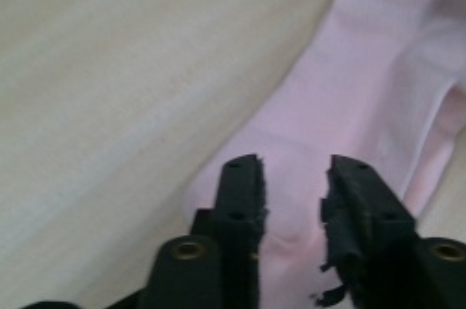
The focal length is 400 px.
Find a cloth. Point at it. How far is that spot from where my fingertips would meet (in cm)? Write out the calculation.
Where the fingertips would meet: at (293, 195), depth ≈ 11.4 cm
Cloth: at (407, 63), depth ≈ 18.9 cm
Ahead = object depth − fingertip depth = 18.9 − 11.4 = 7.5 cm
Right of the fingertips ≈ 6.1 cm
Down from the fingertips ≈ -5.8 cm
Distance = √(ahead² + right² + down²) = √(7.5² + 6.1² + (-5.8)²) = 11.3 cm
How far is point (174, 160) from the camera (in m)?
0.16
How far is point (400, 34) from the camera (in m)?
0.20
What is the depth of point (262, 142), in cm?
16.9
